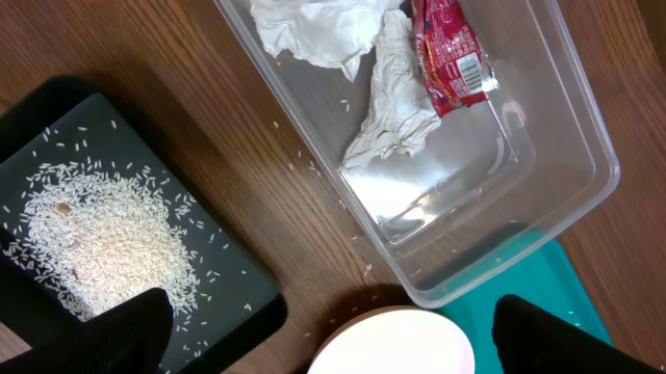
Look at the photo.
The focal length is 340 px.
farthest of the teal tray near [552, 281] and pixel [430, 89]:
teal tray near [552, 281]
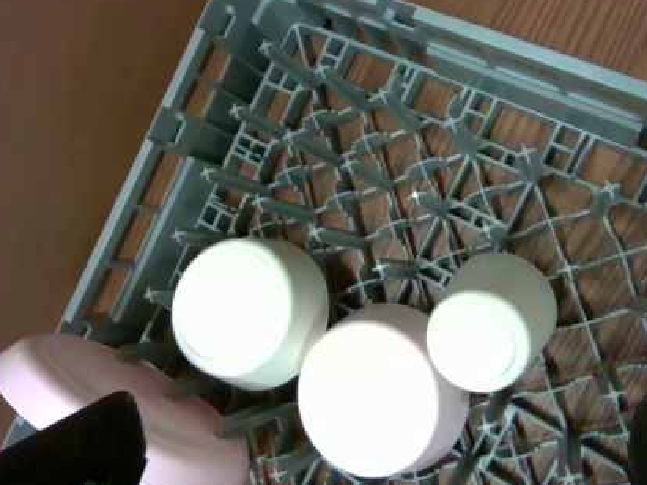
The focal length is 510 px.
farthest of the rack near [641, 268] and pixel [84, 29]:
pixel [84, 29]
